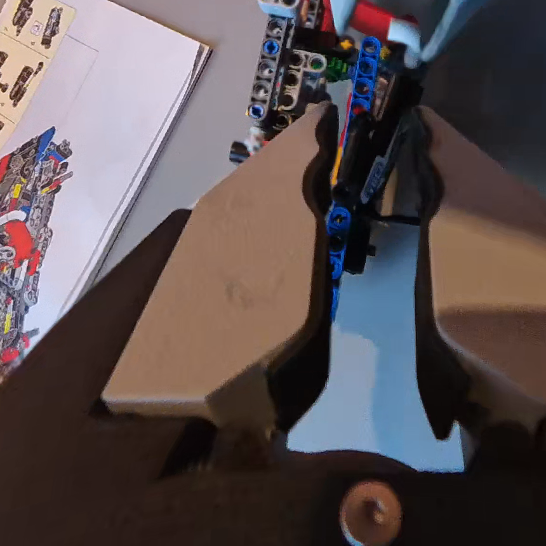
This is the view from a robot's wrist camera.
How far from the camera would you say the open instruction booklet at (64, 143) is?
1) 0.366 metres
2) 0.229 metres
1) 0.366 metres
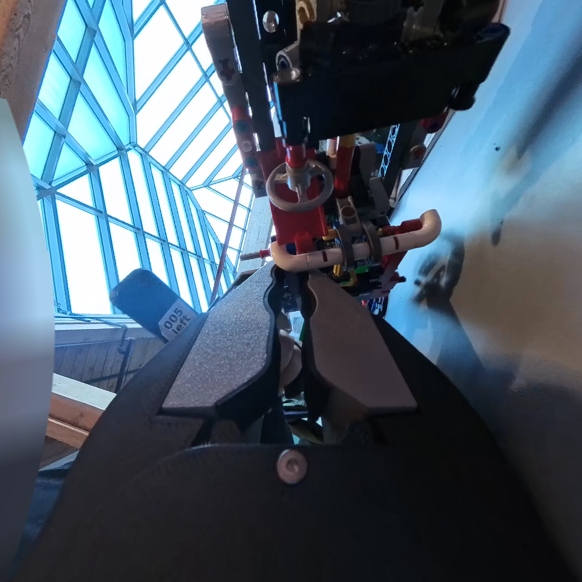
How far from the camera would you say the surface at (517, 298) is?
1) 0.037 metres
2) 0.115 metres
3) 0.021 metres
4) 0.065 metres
4) 0.065 metres
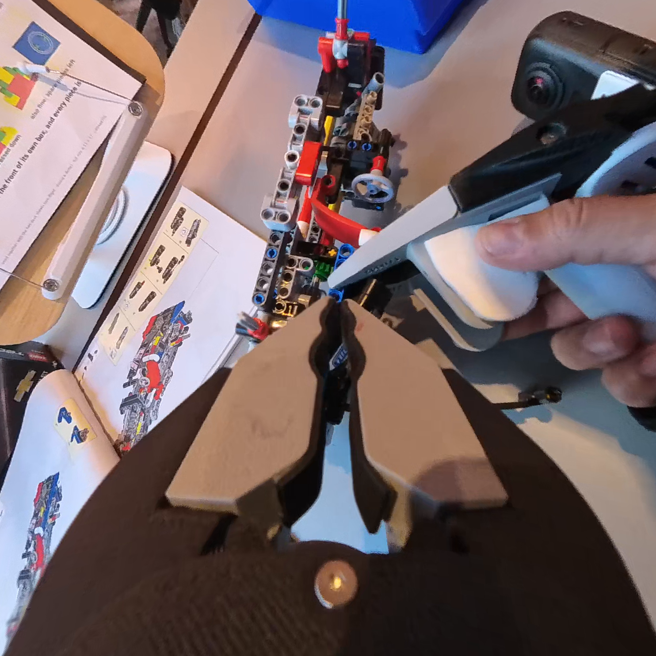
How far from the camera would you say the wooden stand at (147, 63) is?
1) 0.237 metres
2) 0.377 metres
2) 0.377 metres
